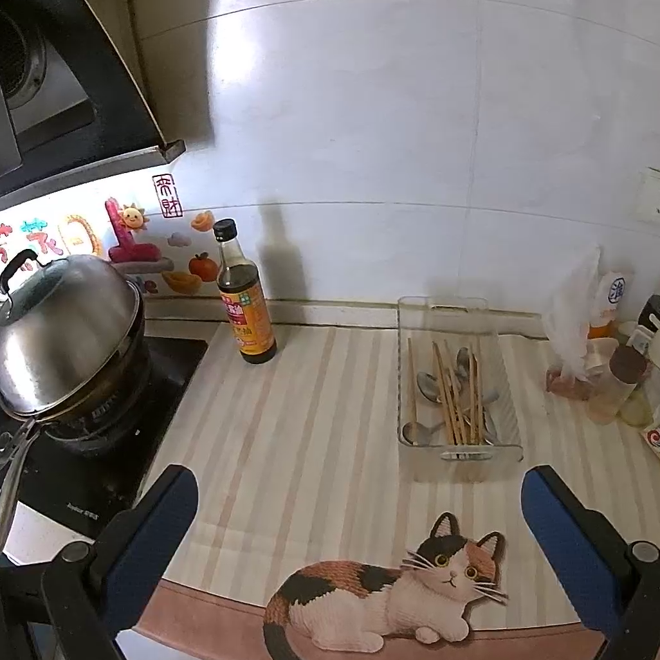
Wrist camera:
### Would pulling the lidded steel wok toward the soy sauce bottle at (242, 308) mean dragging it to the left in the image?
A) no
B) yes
A

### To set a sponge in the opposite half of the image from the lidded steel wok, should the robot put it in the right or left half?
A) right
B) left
A

